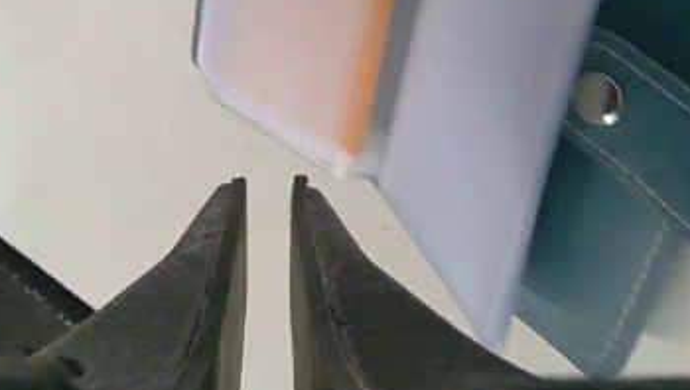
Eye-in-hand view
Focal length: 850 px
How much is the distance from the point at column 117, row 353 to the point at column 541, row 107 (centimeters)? Just about 11.0 centimeters.
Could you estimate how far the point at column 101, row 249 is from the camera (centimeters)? The depth is 36.1 centimeters.
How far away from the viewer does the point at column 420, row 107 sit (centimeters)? Approximately 19.5 centimeters.
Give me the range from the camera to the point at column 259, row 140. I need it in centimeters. Depth: 26.4 centimeters.
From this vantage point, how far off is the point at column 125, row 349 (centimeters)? It's roughly 7.8 centimeters from the lens.
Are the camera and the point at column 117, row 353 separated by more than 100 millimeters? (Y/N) N
